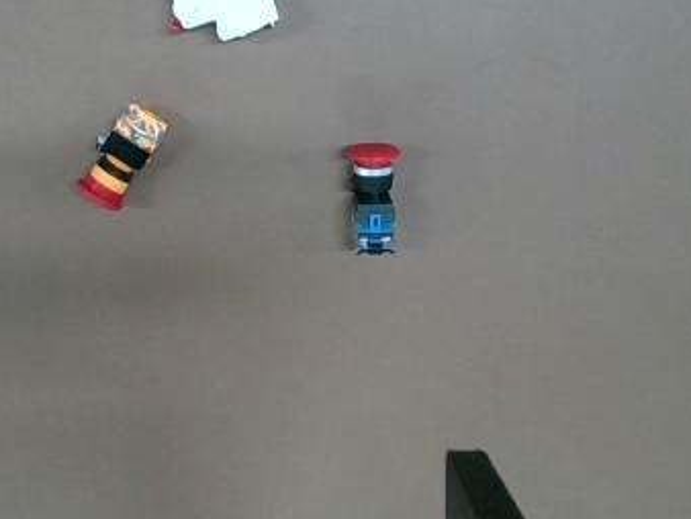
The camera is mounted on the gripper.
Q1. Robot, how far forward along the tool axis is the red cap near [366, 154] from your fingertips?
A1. about 16.3 in

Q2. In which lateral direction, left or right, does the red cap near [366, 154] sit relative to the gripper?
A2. right

